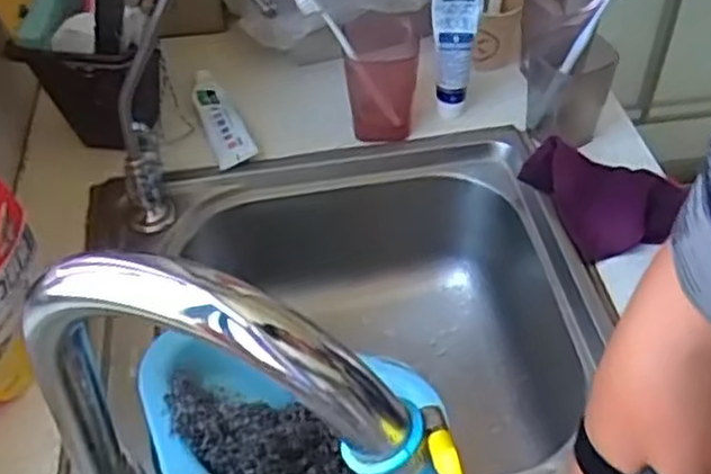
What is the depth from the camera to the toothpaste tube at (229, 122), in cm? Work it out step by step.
Edges: (200, 71), (240, 165)
Physical size across the line of sight ≈ 10.3 cm
Apparent size = √((240 - 200)² + (165 - 71)²) = 102 px
Focal length ≈ 780 px
Depth = focal length × physical size / apparent size = 780 × 10.3 / 102 = 78.8 cm
